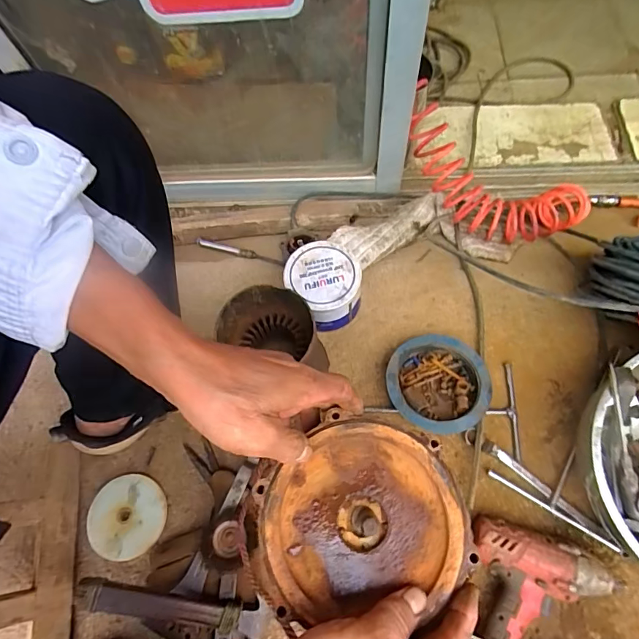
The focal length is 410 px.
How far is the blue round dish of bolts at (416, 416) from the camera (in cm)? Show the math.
Endpoints: (385, 384), (491, 384)
Real size: about 16.0 cm
Size in the image = 491 - 385 = 106 px
Depth = focal length * real size / size in the image = 410 * 16.0 / 106 = 61.9 cm
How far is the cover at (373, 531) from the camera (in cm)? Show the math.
Endpoints: (241, 550), (475, 548)
Real size: about 17.4 cm
Size in the image = sqrt((475 - 241)^2 + (550 - 548)^2) = 234 px
Depth = focal length * real size / size in the image = 410 * 17.4 / 234 = 30.5 cm
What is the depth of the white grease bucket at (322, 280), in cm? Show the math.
Endpoints: (322, 240), (322, 331)
Real size: about 14.9 cm
Size in the image = 331 - 240 = 91 px
Depth = focal length * real size / size in the image = 410 * 14.9 / 91 = 67.1 cm
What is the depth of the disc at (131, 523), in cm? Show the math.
Endpoints: (127, 473), (127, 561)
Real size: about 12.6 cm
Size in the image = 561 - 473 = 88 px
Depth = focal length * real size / size in the image = 410 * 12.6 / 88 = 58.7 cm
